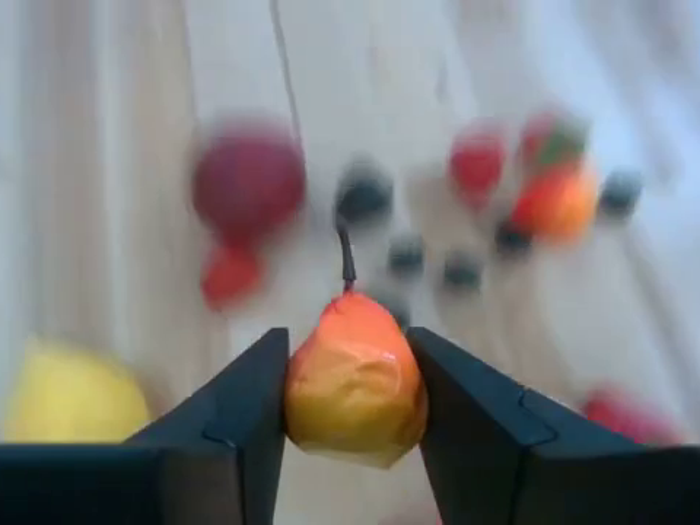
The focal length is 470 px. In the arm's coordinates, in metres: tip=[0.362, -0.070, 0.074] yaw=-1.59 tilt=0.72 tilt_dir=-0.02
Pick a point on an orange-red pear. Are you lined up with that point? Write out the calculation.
Orange-red pear: pixel (353, 387)
Going straight down, the gripper lands at: (354, 349)
Error right in the picture ≈ -0.003 m
Error up in the picture ≈ -0.012 m
Picture right, in the arm's axes = (cos(yaw), sin(yaw)) = (cos(-1.59), sin(-1.59)) = (-0.019, -1.000)
Picture up, in the arm's axes = (-sin(yaw), cos(yaw)) = (1.000, -0.019)
Move = error right × picture right + error up × picture up = -0.003 × (-0.019, -1.000) + (-0.012) × (1.000, -0.019) = (-0.012, 0.003) m
New position = tip + move = (0.362, -0.070) + (-0.012, 0.003) = (0.350, -0.067) m
Distance to move = √((-0.012)² + 0.003²) = 0.012 m
Lined up (within 0.02 m)? 0.012 < 0.02, so yes
